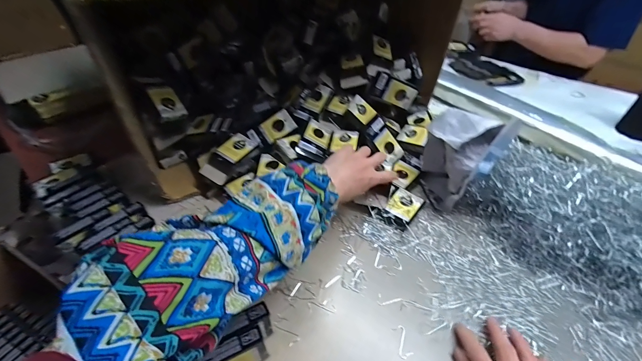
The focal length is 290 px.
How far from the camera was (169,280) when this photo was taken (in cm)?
20.2

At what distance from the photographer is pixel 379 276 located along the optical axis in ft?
1.371

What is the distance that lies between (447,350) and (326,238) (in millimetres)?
213

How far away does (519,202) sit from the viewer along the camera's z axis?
436 millimetres

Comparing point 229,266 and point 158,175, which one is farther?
point 158,175

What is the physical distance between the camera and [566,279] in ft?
1.353

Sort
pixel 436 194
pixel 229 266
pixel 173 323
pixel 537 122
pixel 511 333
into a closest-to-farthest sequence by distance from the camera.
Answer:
pixel 173 323
pixel 229 266
pixel 511 333
pixel 436 194
pixel 537 122

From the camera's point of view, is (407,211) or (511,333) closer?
(511,333)

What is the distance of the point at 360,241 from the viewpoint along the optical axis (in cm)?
46.1

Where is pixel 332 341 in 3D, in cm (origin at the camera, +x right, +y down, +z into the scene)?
(1.5, 19.6, 35.5)

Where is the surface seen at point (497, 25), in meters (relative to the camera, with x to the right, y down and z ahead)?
(0.576, -0.506, 0.953)

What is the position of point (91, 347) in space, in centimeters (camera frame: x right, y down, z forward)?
(-12.8, 9.3, 16.3)

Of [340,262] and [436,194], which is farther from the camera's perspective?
[436,194]

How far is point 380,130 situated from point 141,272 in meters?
0.470

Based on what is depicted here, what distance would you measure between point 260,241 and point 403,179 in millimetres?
352

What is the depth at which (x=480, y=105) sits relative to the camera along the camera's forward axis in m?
0.704

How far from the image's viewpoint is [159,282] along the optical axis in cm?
20.0

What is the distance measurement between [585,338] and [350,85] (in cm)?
53.4

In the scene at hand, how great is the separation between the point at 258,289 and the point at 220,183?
10.83 inches

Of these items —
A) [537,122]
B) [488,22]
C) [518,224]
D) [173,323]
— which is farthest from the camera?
[488,22]

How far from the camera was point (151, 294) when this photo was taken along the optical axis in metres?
0.193

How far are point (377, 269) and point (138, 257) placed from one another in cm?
31.3

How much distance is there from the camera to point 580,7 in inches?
34.07
